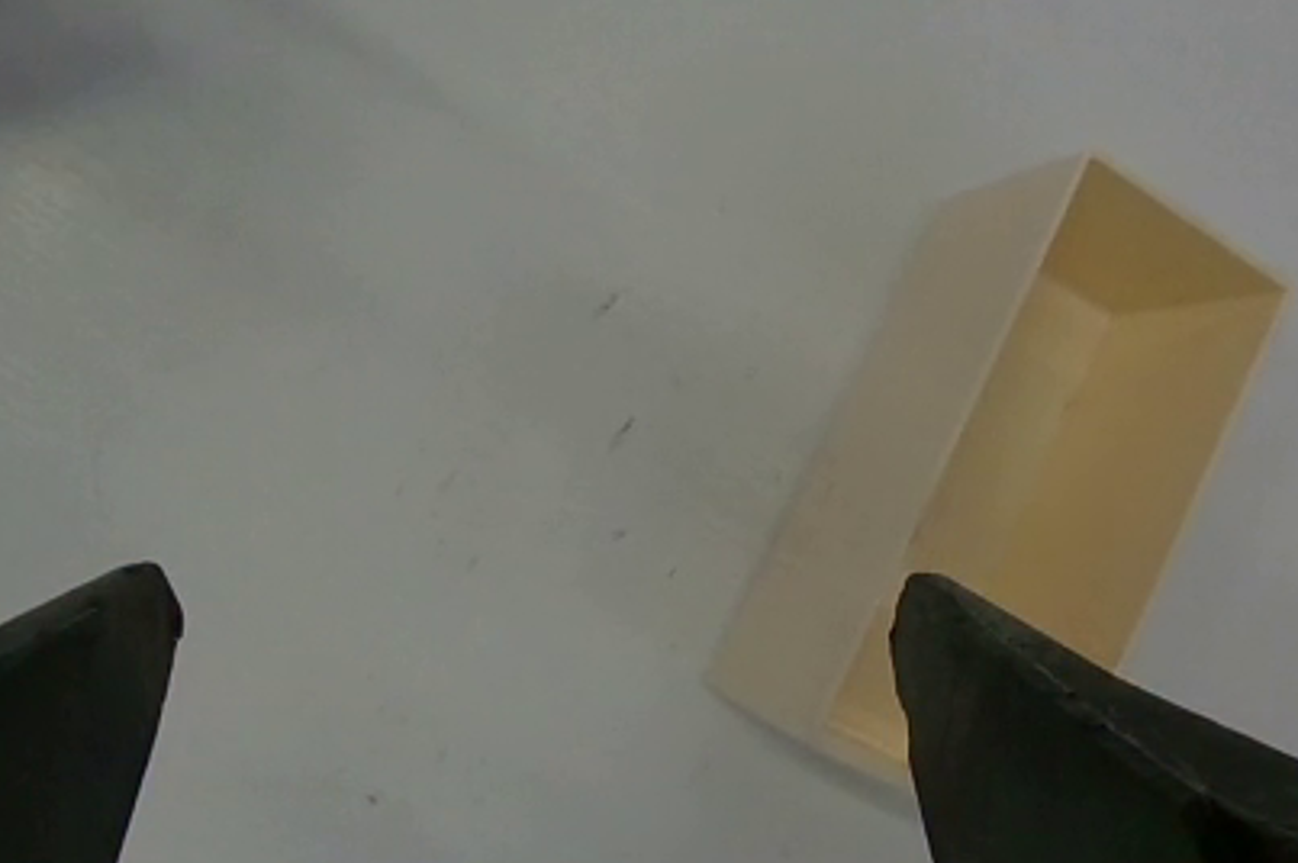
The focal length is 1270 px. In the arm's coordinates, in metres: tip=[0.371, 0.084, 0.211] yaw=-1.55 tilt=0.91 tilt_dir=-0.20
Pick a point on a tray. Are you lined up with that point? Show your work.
Tray: pixel (871, 497)
Spot straight below the gripper: (368, 511)
Gap right in the picture ~ 0.129 m
Gap up in the picture ~ 0.003 m
Picture right, in the arm's axes = (cos(yaw), sin(yaw)) = (cos(-1.55), sin(-1.55)) = (0.021, -1.000)
Picture up, in the arm's axes = (-sin(yaw), cos(yaw)) = (1.000, 0.021)
Move = gap right * picture right + gap up * picture up = 0.129 * (0.021, -1.000) + 0.003 * (1.000, 0.021) = (0.006, -0.129) m
New position = tip + move = (0.371, 0.084) + (0.006, -0.129) = (0.377, -0.045) m
Length of the move = sqrt(0.006**2 + (-0.129)**2) = 0.129 m
Lined up (within 0.02 m)? 0.129 >= 0.02, so no
